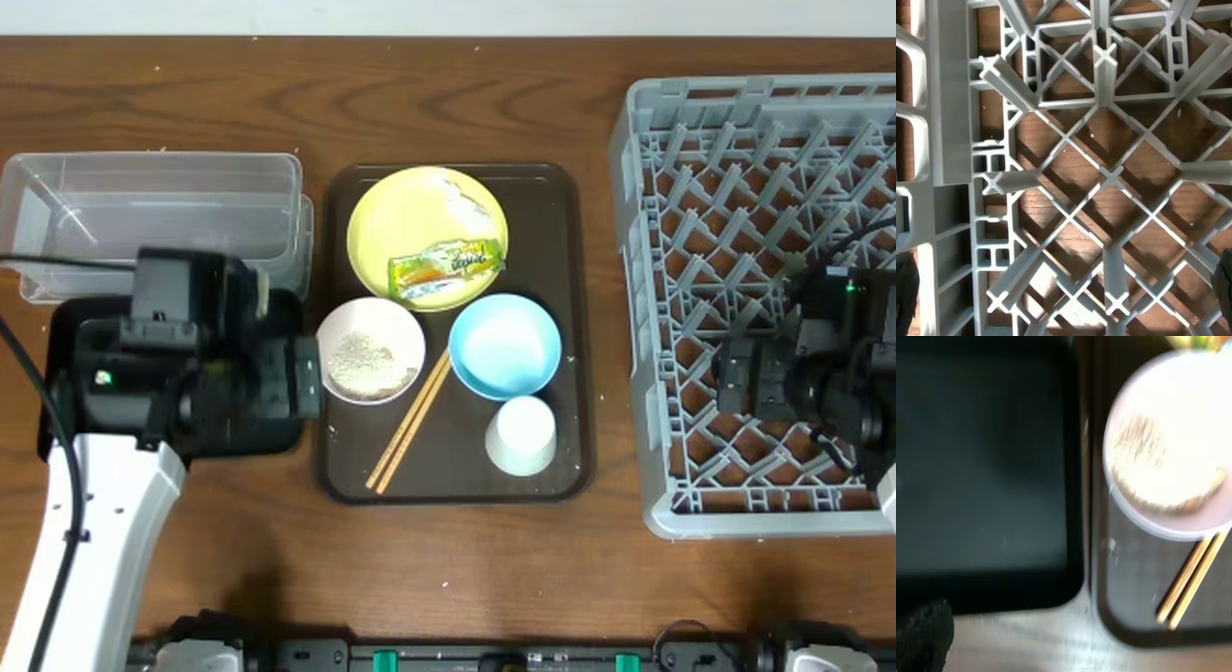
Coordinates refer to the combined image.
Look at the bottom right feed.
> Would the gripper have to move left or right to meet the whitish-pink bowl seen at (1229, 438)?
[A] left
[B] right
B
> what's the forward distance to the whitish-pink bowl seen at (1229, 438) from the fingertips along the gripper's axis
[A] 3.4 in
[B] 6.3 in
B
